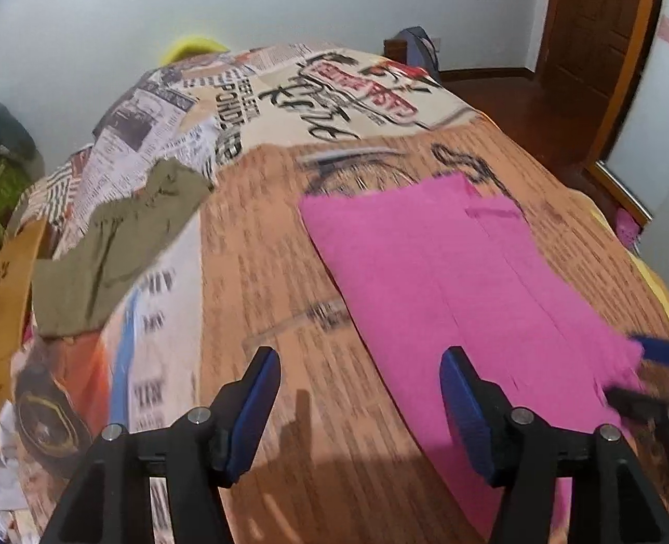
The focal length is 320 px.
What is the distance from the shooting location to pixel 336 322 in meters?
0.191

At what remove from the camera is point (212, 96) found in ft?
1.672

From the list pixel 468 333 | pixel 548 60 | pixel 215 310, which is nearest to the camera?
pixel 468 333

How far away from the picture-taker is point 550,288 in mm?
189

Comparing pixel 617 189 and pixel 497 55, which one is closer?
pixel 617 189

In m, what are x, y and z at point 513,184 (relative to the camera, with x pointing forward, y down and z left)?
(0.312, -0.101, -0.203)

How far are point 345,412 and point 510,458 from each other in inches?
4.06

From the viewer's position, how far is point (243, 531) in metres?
0.113

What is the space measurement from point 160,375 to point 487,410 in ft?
0.627

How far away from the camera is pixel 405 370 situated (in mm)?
158

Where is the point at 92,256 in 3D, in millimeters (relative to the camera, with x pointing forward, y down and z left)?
(347, -21, 337)

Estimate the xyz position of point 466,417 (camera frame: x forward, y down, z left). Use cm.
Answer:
(8.0, 4.3, -3.8)

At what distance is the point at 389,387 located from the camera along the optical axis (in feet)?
0.511

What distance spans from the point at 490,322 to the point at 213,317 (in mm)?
181

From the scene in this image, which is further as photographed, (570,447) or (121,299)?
(121,299)

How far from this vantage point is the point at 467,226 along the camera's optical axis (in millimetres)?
237

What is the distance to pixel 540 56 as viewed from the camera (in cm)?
147.5

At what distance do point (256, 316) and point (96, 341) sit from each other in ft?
0.815

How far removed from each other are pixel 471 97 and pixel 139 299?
1867 mm

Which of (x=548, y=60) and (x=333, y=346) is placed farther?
(x=548, y=60)

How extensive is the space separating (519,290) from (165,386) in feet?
0.792

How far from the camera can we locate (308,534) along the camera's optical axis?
11.1 centimetres

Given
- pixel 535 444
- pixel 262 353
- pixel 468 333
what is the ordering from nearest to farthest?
pixel 535 444
pixel 262 353
pixel 468 333
